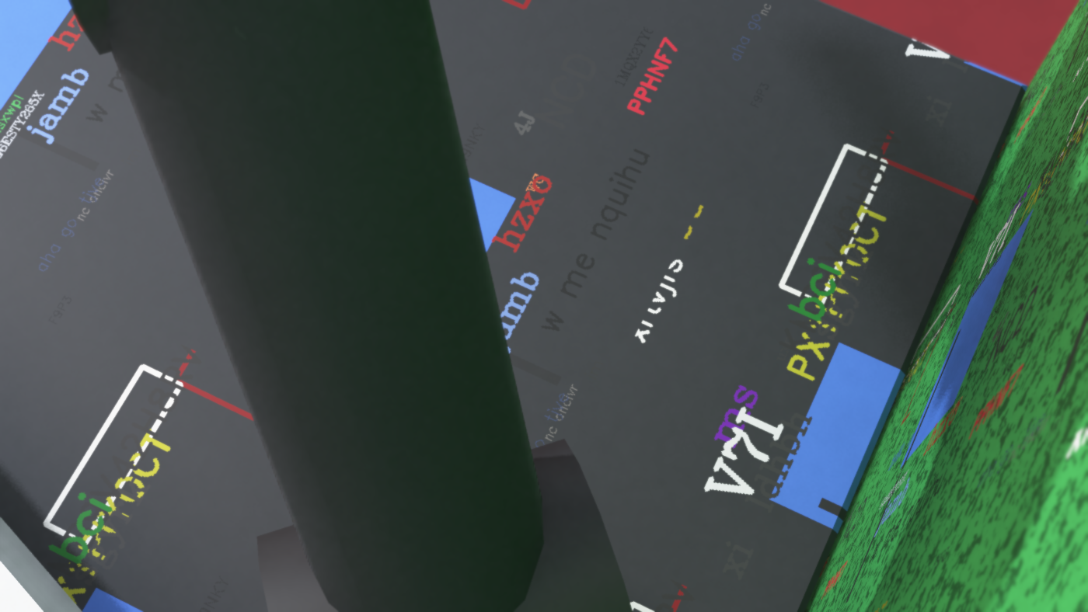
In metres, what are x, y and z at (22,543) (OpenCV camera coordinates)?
(-0.146, 0.067, 0.435)

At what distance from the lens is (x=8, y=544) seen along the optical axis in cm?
40.3

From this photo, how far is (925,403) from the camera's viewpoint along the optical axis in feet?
1.230

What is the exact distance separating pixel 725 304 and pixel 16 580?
21.6 cm

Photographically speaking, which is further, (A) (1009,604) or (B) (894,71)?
(B) (894,71)

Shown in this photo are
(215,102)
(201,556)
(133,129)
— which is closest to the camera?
(215,102)

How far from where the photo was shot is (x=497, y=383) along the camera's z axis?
0.251m

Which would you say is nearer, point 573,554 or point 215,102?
point 215,102

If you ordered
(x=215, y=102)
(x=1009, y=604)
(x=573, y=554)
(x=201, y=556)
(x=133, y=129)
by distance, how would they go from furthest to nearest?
(x=133, y=129) > (x=201, y=556) > (x=573, y=554) > (x=215, y=102) > (x=1009, y=604)

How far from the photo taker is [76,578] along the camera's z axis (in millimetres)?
434

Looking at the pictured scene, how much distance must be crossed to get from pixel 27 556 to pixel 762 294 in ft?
0.730

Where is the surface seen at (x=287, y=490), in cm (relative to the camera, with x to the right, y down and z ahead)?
(-4.2, 3.0, 25.6)

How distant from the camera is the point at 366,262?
218mm

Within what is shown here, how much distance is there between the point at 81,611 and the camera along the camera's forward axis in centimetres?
42.9

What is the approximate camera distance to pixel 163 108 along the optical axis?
0.204m

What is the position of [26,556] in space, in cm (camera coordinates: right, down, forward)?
(-14.0, 6.8, 41.9)

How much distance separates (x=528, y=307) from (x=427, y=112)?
0.822ft

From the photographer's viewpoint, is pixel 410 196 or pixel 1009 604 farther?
pixel 410 196

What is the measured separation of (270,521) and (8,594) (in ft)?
0.311

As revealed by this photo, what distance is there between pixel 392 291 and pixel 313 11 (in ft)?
0.151

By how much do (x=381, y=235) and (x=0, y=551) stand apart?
204 mm

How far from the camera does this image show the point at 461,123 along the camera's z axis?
1.596 ft

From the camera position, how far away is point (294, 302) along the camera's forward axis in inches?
8.68
